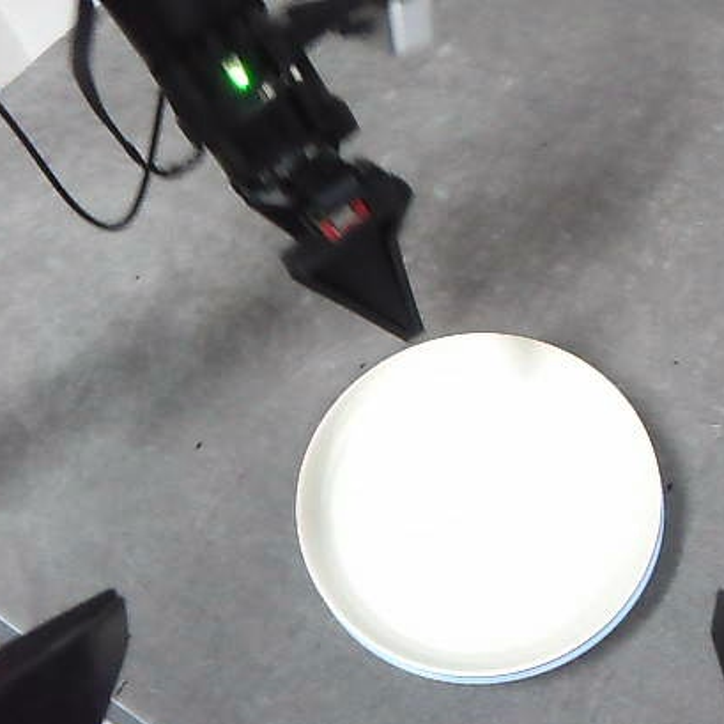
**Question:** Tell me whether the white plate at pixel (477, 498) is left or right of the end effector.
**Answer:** right

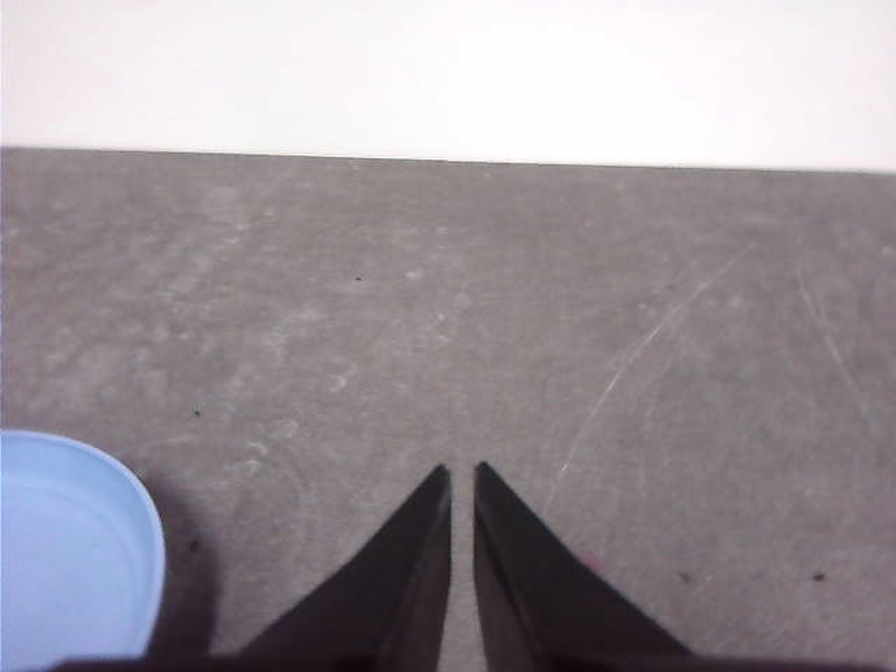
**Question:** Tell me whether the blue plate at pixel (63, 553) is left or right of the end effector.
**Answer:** left

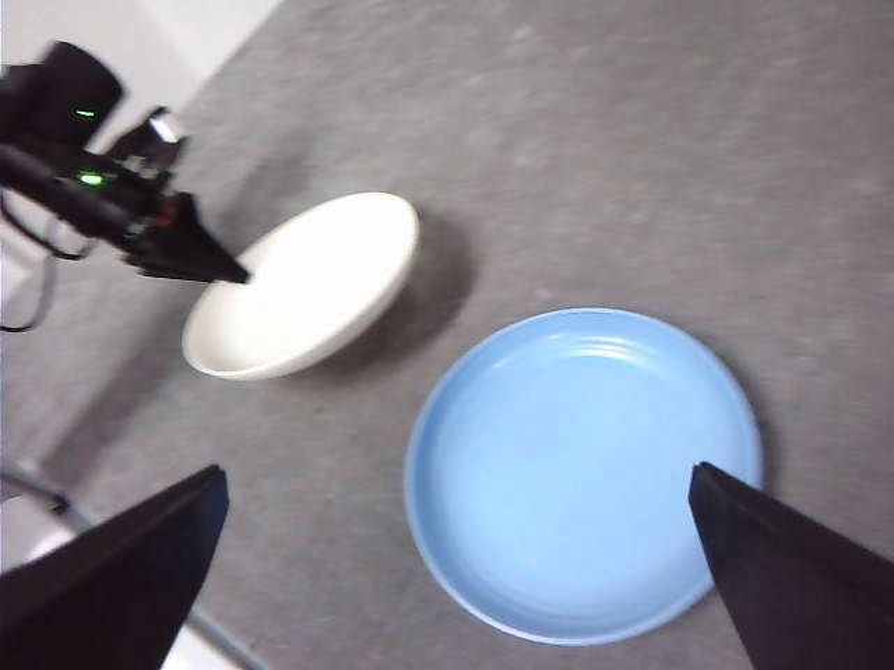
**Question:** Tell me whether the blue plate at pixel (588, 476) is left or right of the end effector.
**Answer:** right

